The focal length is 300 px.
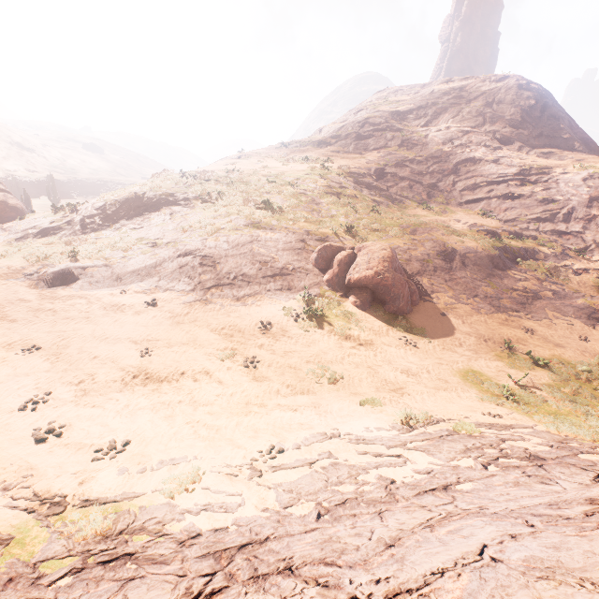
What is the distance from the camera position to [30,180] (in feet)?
191

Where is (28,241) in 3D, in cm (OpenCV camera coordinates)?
(-1641, -349, 1814)

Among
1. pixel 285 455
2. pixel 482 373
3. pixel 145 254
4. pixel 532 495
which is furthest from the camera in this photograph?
pixel 145 254

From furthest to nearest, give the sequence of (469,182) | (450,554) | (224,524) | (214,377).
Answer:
(469,182) > (214,377) > (224,524) > (450,554)

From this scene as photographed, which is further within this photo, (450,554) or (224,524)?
(224,524)

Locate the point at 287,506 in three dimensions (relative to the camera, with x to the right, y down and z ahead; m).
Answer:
(-0.18, 3.13, 4.52)

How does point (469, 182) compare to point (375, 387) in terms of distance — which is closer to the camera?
point (375, 387)

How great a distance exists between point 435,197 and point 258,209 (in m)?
17.3

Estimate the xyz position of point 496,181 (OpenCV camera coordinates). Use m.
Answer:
(18.14, -10.90, 27.58)

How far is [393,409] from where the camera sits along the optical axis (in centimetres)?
846

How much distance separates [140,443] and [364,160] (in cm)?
3201

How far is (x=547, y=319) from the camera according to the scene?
52.1ft

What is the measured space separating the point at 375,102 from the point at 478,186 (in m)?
29.8

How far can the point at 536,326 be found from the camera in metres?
15.3

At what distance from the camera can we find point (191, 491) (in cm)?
496

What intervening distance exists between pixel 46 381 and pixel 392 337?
12.1 meters

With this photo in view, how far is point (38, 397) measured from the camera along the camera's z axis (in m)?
8.02

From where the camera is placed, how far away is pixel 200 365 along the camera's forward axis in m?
10.1

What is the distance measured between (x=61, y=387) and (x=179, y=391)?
3.25 m

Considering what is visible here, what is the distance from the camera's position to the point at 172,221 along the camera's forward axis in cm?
1842

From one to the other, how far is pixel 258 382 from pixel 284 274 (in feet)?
23.3

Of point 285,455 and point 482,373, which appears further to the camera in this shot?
point 482,373

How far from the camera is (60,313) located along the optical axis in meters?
12.7
